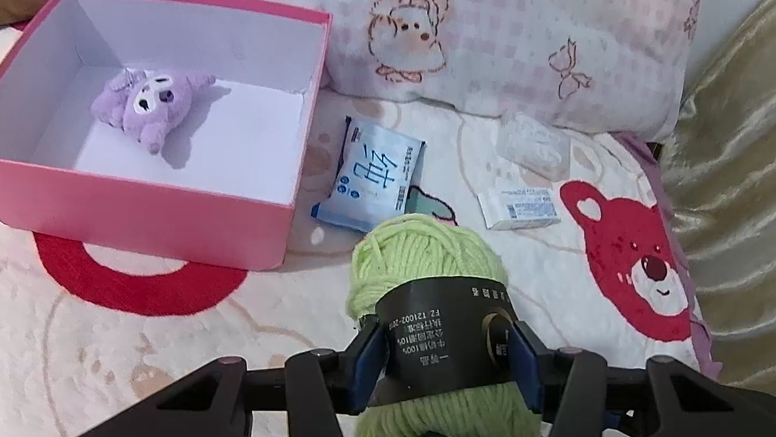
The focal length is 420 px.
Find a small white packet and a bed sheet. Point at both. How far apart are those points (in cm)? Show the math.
Small white packet: pixel (505, 208), depth ≈ 42.9 cm
Bed sheet: pixel (89, 329), depth ≈ 22.9 cm
Offset across the image ≈ 34.3 cm
Depth offset = 42.9 - 22.9 = 20.0 cm
Total distance = √(offset across the image² + depth offset²) = √(34.3² + 20.0²) = 39.7 cm
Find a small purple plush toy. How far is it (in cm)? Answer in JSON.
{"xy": [146, 105], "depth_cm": 29.5}
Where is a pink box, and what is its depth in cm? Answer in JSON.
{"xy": [215, 198], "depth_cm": 22.1}
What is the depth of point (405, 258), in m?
0.167
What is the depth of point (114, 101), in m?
0.284
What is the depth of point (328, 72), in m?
0.407
